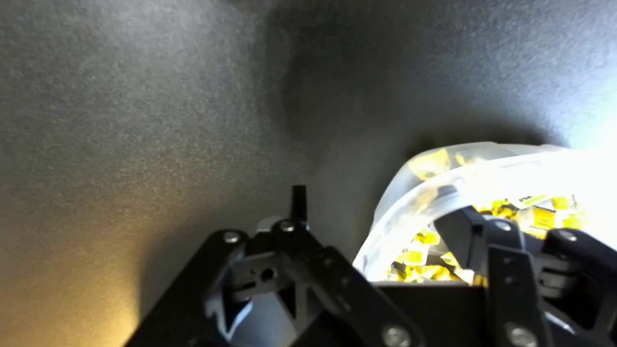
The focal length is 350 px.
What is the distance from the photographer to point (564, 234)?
11.5cm

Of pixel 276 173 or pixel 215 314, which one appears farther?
pixel 276 173

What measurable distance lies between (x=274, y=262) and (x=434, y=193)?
0.09 m

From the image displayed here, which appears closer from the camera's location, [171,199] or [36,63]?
[36,63]

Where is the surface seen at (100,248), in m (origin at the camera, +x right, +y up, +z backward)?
(-0.124, -0.043, -0.208)

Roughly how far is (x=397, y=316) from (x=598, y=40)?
0.17 meters

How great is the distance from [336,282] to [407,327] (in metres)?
0.02

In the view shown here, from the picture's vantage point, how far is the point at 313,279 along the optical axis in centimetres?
9.0

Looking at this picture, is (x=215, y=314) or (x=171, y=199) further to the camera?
(x=171, y=199)

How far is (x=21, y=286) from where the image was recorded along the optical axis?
0.22m

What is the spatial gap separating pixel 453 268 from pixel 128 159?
18.7 cm

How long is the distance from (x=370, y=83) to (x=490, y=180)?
7.3cm

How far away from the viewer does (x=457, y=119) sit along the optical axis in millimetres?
181

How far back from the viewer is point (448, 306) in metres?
0.09

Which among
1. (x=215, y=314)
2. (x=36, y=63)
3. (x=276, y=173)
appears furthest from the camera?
(x=276, y=173)

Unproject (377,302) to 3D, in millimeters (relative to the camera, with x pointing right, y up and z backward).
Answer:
(15, -28, -78)

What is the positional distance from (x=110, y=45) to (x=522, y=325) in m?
0.17

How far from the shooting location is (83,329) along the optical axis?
252 mm

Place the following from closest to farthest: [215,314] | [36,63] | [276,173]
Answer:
[215,314], [36,63], [276,173]

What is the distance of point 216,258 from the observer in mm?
105

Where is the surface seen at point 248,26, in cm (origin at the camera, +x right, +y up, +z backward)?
(-2.6, 6.1, -14.4)

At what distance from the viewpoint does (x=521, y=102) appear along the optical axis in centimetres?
17.9

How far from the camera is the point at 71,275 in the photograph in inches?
8.63
